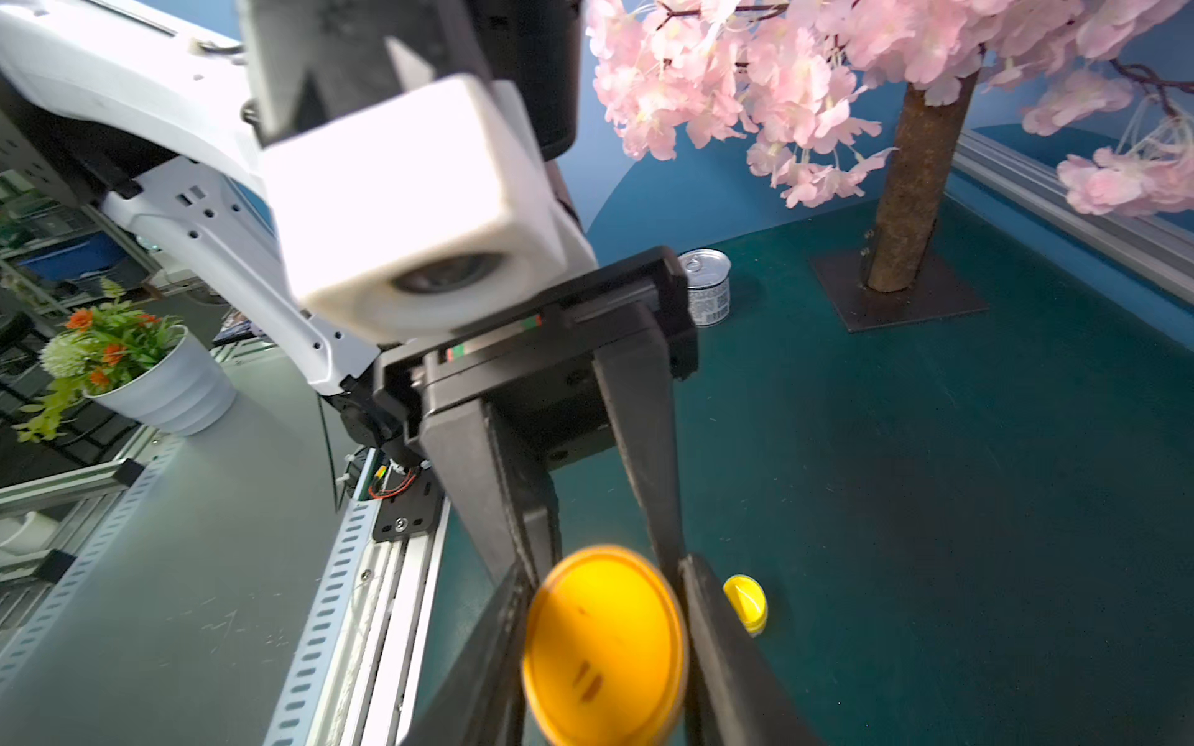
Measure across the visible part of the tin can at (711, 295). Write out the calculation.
Actual span ~ 9.8 cm
Opposite edges: (701, 248), (717, 322)
Span in pixels = sqrt((717 - 701)**2 + (322 - 248)**2) = 76 px
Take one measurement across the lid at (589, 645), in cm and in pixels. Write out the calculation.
Actual span ~ 2.7 cm
Opposite edges: (525, 645), (686, 645)
Span in pixels = 686 - 525 = 161 px
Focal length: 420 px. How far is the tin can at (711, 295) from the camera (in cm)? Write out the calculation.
Depth = focal length * actual span / span in pixels = 420 * 9.8 / 76 = 54.2 cm
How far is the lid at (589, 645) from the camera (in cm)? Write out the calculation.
Depth = focal length * actual span / span in pixels = 420 * 2.7 / 161 = 7.0 cm
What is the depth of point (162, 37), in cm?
22.2
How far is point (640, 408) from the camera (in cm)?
11.7
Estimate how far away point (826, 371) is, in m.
0.463
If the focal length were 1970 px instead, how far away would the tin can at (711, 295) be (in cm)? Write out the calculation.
Depth = focal length * actual span / span in pixels = 1970 * 9.8 / 76 = 254.0 cm
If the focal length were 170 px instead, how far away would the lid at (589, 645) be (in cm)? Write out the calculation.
Depth = focal length * actual span / span in pixels = 170 * 2.7 / 161 = 2.9 cm
